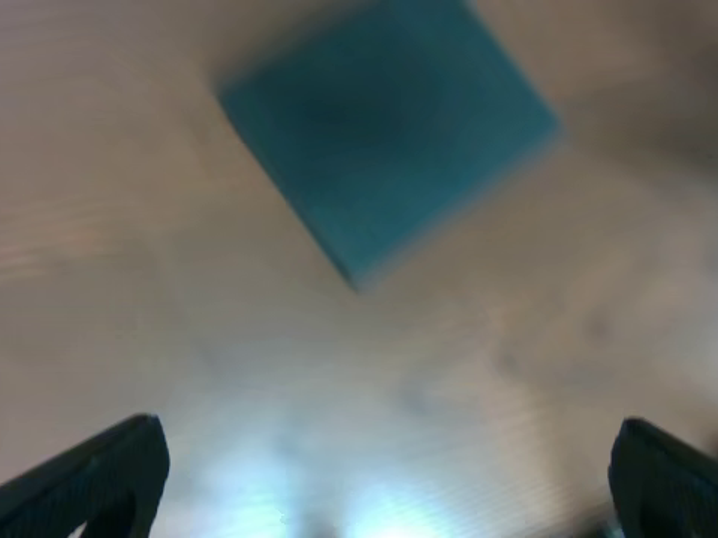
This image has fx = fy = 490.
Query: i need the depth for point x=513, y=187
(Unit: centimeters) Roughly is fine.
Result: 46 centimeters, roughly.
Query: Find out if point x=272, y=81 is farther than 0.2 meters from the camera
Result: Yes
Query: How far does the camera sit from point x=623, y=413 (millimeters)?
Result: 442 millimeters.
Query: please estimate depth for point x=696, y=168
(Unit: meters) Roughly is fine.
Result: Depth: 0.47 meters.
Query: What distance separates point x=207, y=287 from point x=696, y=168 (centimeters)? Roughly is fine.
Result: Around 49 centimeters, point to point.
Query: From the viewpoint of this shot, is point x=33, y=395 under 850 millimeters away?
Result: Yes
